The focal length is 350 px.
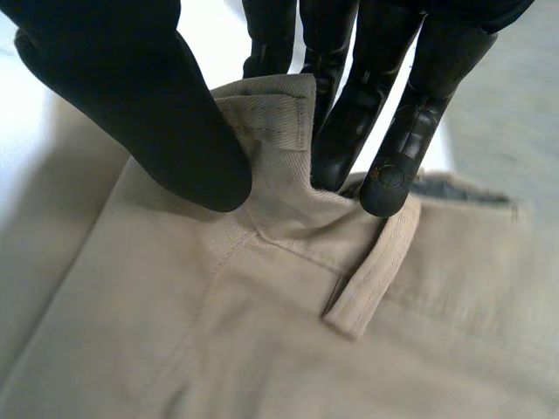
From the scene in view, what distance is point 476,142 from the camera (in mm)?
661

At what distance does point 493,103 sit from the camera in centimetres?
66.1

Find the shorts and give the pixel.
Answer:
(262, 332)

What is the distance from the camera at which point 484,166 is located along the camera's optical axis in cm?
63.9

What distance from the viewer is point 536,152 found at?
1.922 feet

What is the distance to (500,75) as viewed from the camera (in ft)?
2.190

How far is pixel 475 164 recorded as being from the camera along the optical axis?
651mm

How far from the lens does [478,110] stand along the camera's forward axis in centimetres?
67.9

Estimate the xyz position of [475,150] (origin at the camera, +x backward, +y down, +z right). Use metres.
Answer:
(-0.658, -0.108, 0.384)

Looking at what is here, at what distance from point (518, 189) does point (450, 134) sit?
0.176m

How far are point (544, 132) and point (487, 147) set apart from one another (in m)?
0.087

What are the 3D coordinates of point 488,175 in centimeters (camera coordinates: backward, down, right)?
(-62.8, -5.7, 39.1)

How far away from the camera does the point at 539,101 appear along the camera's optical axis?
1.989ft

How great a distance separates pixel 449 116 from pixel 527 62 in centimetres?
15.6

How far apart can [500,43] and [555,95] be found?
0.169 metres
